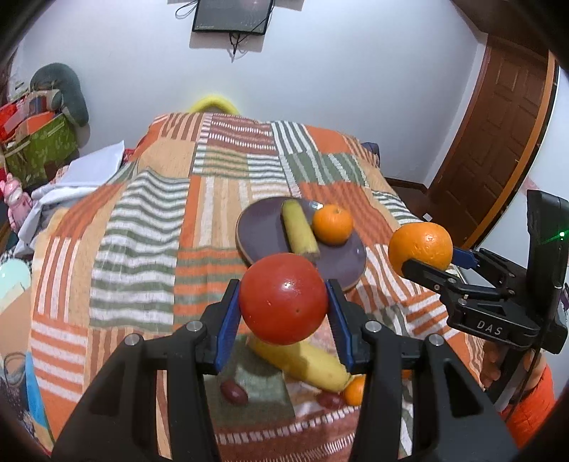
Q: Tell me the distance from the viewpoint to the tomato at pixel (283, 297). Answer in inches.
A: 3.7 in
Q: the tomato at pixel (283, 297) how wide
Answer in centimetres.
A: 4.3 cm
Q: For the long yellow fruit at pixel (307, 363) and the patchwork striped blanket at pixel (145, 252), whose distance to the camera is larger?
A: the patchwork striped blanket
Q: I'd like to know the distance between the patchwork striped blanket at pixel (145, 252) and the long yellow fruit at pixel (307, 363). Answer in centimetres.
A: 23.0 cm
